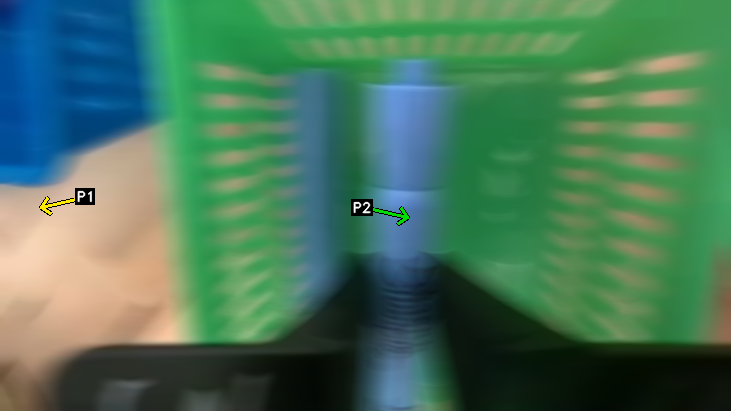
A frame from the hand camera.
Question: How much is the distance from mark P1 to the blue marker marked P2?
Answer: about 0.160 m

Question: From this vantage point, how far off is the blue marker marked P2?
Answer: about 0.088 m

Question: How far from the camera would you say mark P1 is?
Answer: about 0.153 m

